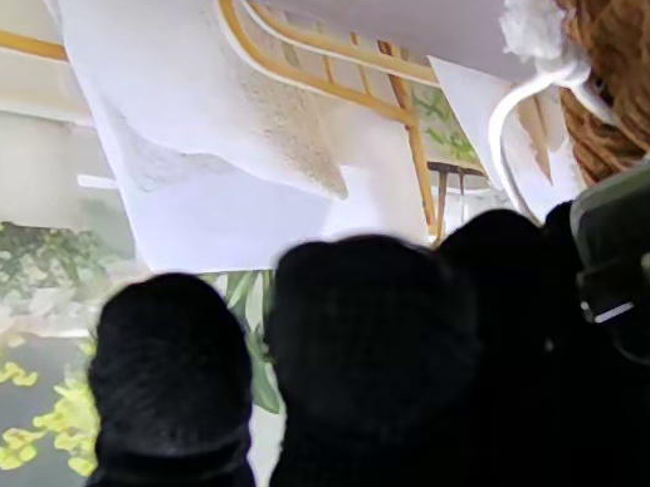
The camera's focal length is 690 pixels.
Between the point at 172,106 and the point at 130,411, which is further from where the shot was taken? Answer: The point at 172,106 is more distant.
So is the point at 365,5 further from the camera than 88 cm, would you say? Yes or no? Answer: No.
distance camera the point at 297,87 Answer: 58.5 cm, roughly.
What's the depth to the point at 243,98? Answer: Its depth is about 55.2 cm.
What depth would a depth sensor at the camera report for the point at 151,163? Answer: 49.9 cm.
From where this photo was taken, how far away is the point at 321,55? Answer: Depth: 60.4 cm.
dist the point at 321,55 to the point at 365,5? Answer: Approximately 8.5 cm.
